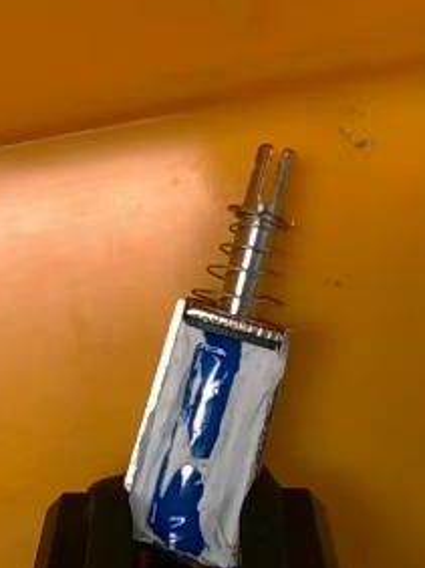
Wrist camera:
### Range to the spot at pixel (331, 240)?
Approx. 4.5 inches.

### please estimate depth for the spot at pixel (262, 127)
Approx. 4.5 inches.

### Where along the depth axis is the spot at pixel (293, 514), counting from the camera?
Approx. 4.0 inches.

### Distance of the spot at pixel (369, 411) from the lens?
Approx. 4.5 inches.

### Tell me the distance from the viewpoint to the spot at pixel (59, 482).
Approx. 4.6 inches.

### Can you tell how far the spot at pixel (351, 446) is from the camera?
Approx. 4.5 inches.

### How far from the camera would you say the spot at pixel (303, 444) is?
Approx. 4.5 inches.

